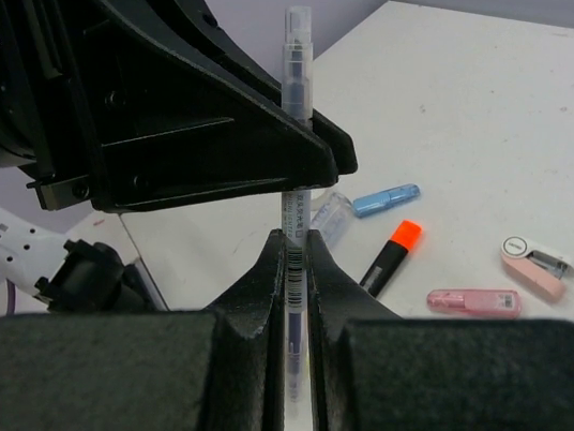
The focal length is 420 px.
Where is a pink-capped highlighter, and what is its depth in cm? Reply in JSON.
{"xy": [476, 302], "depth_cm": 39.9}
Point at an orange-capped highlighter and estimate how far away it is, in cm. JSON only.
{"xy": [396, 249], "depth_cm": 47.0}
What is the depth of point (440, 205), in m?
0.505
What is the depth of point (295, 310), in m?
0.130
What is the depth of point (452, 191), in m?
0.512
